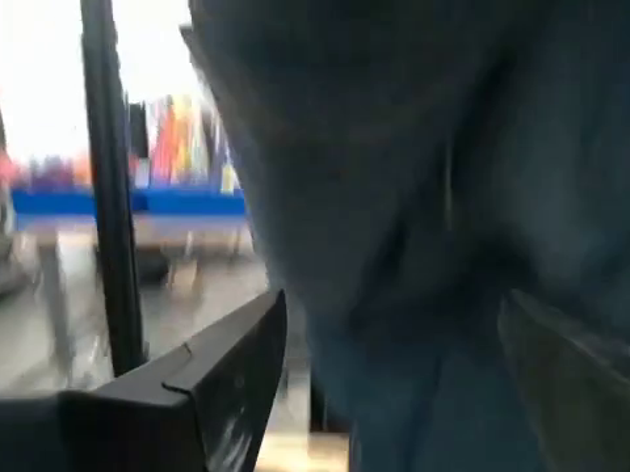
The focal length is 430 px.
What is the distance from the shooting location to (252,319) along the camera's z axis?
0.279 feet

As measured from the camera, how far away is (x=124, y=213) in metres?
0.586

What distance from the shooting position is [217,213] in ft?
6.945

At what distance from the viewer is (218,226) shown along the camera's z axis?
2136 millimetres

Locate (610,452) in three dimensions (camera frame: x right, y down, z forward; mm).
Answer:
(46, 34, 61)

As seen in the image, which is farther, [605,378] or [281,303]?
[281,303]

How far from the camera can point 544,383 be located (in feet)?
0.260

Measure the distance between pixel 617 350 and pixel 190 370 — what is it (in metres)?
0.070

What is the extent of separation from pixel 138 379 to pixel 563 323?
7.6cm

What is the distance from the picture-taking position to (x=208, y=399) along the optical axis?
0.063m

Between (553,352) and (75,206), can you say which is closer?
(553,352)

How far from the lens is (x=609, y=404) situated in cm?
6.1

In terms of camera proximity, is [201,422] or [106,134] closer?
[201,422]

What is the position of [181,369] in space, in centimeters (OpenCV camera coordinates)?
(-2.0, 2.0, 6.6)

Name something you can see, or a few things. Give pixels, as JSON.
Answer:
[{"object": "dark denim", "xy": [456, 197]}]

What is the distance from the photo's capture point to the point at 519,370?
0.088 m

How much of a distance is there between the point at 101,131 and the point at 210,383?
0.568 metres
